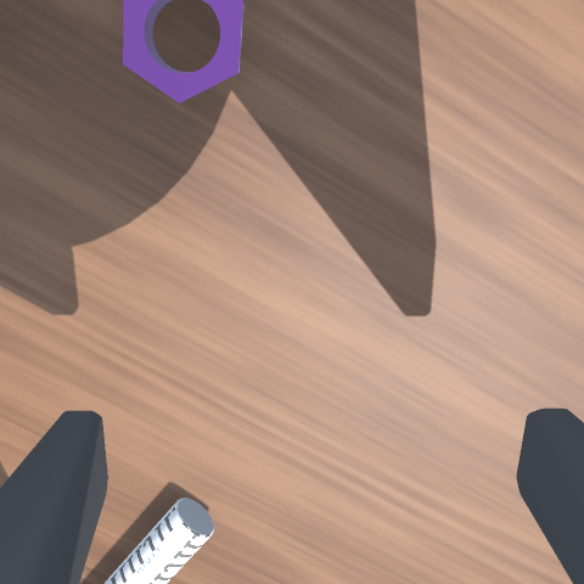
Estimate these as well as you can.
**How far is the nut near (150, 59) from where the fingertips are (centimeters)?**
I estimate 6.8 centimeters.

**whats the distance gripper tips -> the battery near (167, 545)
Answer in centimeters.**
It measures 5.8 centimeters.

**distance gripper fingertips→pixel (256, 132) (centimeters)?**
Something like 5.9 centimeters.

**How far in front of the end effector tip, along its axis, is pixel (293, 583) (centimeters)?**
3.6 centimeters forward.

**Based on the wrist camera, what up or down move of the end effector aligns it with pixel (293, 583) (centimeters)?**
Just 6.3 centimeters down.

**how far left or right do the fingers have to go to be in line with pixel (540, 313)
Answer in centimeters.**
Estimate: 4.9 centimeters to the right.

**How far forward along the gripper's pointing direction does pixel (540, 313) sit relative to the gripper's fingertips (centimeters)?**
3.8 centimeters in the pointing direction.

